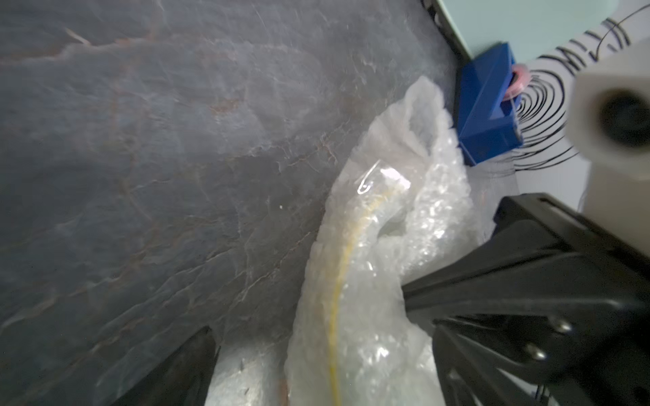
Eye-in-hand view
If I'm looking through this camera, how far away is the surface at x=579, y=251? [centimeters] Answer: Approx. 9.5 centimeters
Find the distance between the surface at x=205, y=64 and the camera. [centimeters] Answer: Approx. 11.5 centimeters
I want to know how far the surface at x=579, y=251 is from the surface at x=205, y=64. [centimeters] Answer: Approx. 18.8 centimeters
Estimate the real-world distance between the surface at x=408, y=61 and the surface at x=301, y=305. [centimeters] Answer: Approx. 26.3 centimeters
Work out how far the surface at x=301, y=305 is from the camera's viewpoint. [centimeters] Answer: Approx. 12.7 centimeters
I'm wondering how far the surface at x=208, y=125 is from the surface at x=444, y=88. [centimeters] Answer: Approx. 31.9 centimeters
